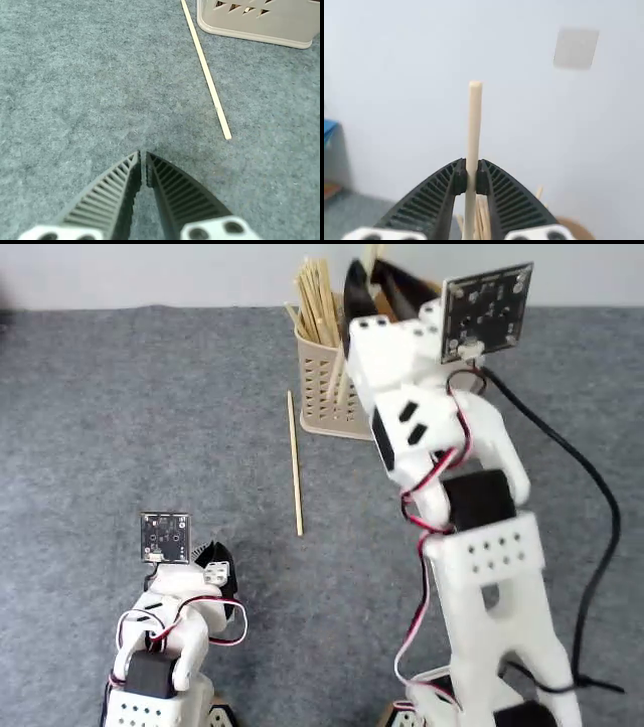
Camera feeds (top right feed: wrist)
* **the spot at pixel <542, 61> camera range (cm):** 34.4
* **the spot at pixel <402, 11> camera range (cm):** 37.5
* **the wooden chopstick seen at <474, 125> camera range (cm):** 11.4
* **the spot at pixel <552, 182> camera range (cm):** 42.1
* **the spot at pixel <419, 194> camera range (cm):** 9.4
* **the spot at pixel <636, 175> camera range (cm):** 36.6
